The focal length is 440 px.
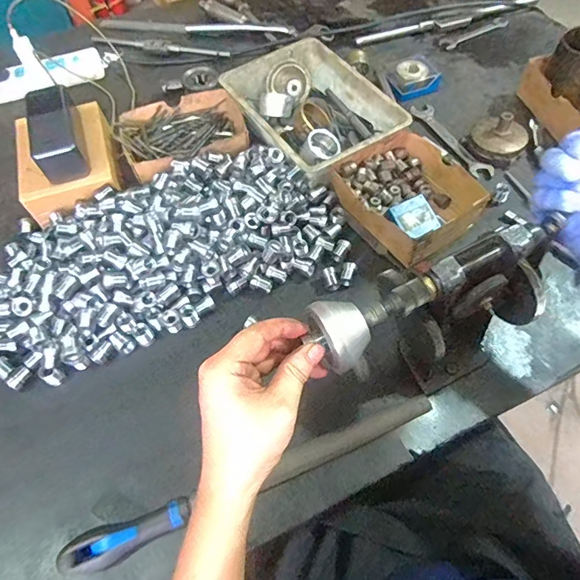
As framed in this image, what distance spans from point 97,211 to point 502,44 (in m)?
0.761

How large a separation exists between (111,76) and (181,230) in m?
0.457

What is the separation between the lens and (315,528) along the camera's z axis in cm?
51.4

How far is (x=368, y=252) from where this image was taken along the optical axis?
0.557 metres

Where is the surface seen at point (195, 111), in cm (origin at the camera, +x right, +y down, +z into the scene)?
(-14.5, -27.4, 66.7)

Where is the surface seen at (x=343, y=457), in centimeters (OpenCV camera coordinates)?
(5.1, 16.0, 41.7)

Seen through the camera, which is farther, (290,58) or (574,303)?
(290,58)

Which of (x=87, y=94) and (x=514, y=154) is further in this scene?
(x=87, y=94)

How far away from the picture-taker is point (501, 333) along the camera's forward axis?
48.3 centimetres

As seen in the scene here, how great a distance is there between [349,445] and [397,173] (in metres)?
0.366

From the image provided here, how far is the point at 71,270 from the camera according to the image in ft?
1.616

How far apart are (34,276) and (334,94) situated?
0.502 m

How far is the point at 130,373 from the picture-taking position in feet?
1.573

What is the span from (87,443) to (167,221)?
25.4 cm

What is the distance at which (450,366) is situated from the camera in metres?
0.457

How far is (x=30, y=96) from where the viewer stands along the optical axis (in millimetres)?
588

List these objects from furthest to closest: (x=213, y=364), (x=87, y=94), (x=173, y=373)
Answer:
(x=87, y=94) → (x=173, y=373) → (x=213, y=364)

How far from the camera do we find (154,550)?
38.3cm

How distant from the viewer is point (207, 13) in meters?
0.848

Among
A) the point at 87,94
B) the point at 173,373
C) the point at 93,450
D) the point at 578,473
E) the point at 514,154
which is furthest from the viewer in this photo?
the point at 578,473

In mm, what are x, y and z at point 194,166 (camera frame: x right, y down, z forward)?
(-127, -163, 577)

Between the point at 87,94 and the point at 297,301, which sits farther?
the point at 87,94

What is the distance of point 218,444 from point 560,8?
112.18 inches
